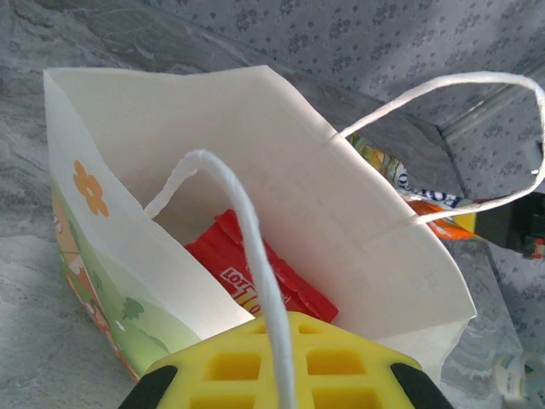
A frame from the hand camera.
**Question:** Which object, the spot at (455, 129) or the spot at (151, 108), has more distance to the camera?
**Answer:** The spot at (455, 129).

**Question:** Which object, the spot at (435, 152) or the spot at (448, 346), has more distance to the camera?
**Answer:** The spot at (435, 152).

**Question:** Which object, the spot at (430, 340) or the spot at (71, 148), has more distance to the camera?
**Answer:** The spot at (430, 340).

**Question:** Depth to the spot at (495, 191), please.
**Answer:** 838 millimetres.

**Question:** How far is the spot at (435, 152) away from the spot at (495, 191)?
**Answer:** 177 millimetres.

